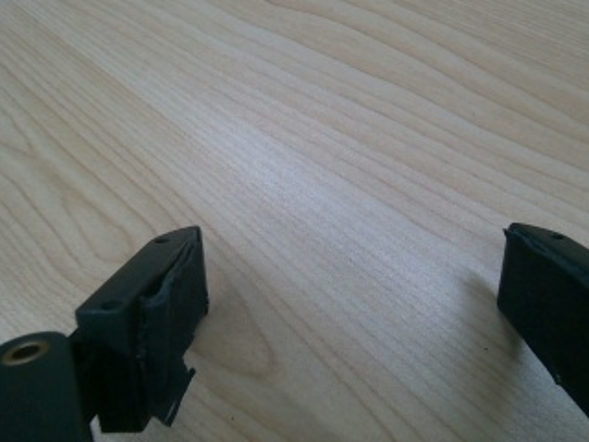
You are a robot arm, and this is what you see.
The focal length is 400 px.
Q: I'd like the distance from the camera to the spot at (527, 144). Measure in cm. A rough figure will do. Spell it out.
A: Twelve centimetres
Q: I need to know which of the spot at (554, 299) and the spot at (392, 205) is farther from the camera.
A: The spot at (392, 205)
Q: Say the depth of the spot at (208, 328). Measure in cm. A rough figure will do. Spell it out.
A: Ten centimetres
